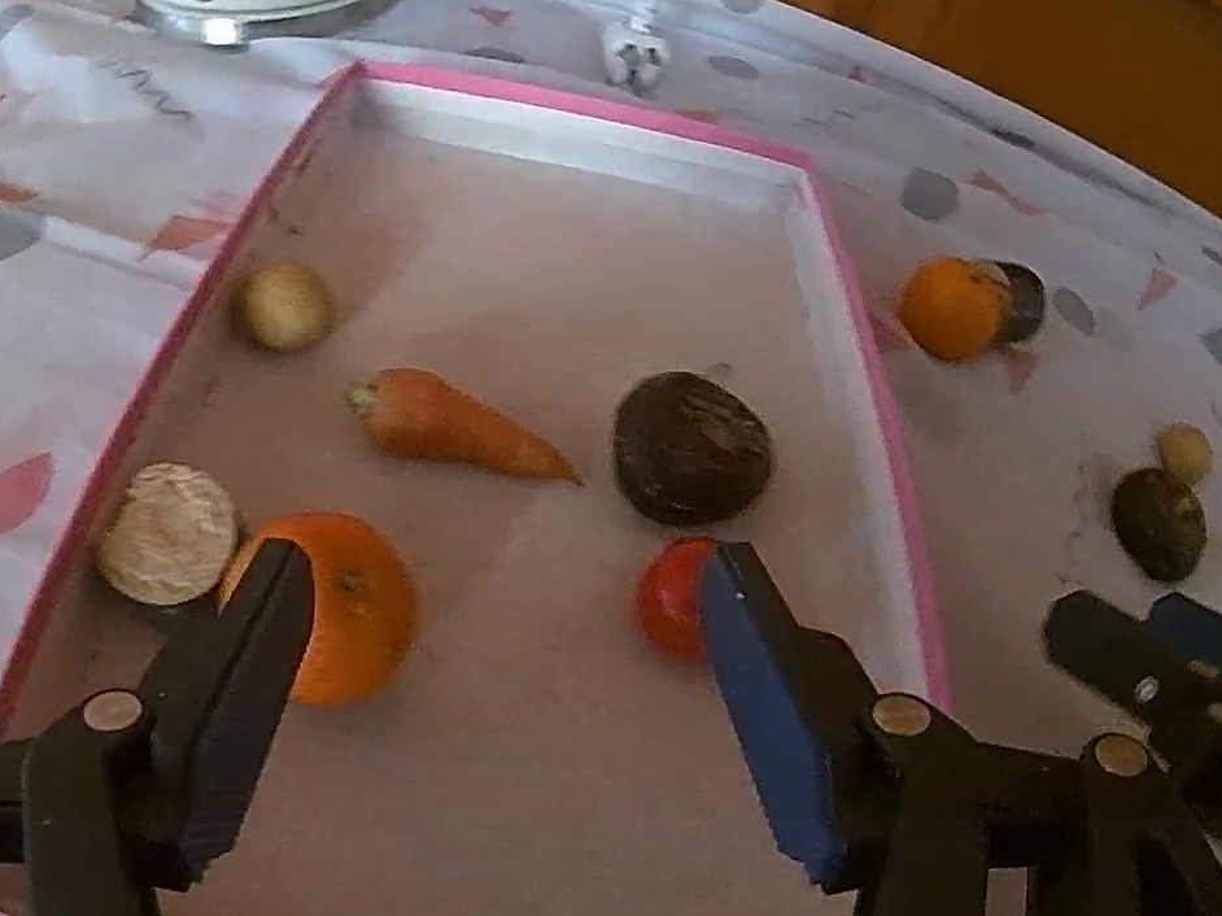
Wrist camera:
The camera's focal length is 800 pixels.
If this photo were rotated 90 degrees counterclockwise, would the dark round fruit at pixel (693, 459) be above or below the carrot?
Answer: Above
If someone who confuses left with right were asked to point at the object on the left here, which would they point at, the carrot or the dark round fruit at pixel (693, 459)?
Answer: The dark round fruit
